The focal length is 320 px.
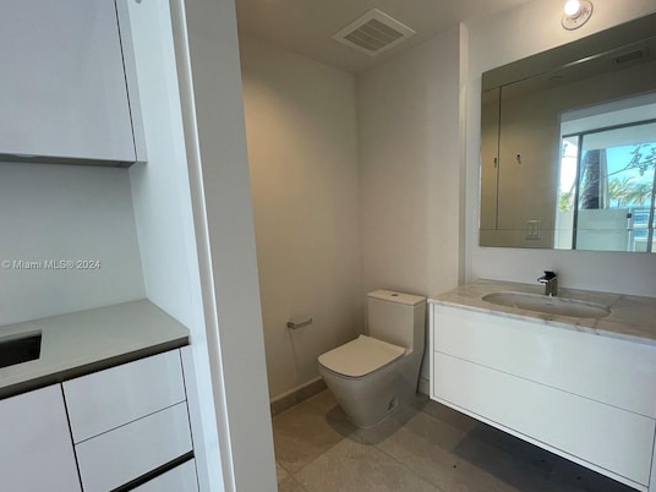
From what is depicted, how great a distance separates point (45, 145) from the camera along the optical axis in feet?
3.72

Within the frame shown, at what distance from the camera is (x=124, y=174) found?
1.55m

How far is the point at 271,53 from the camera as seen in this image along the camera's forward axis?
198 cm

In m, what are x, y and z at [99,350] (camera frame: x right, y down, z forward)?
(-0.70, 0.32, 0.98)

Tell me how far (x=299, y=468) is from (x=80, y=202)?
5.38ft

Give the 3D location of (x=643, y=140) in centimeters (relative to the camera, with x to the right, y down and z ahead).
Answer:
(133, -44, 136)

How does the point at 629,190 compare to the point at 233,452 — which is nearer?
the point at 233,452

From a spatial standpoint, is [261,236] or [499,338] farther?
[261,236]

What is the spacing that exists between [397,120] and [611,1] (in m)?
1.11

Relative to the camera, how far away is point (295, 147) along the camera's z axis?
2132mm

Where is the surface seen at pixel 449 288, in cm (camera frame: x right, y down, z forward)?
(77, 27, 200)

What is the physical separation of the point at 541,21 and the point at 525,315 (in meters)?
1.44

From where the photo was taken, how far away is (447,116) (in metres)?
1.94

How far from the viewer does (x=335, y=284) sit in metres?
2.42

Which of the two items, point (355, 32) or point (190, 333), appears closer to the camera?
point (190, 333)

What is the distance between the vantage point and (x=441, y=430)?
183 centimetres

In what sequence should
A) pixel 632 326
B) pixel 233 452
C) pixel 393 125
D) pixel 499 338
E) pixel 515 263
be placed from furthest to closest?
pixel 393 125 → pixel 515 263 → pixel 499 338 → pixel 632 326 → pixel 233 452

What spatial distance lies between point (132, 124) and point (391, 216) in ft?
5.30

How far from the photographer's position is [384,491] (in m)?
1.44

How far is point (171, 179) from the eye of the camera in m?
1.00

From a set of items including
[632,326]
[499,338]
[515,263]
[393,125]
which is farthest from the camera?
[393,125]

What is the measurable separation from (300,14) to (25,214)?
1538 millimetres

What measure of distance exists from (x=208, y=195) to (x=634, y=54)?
1.81 m
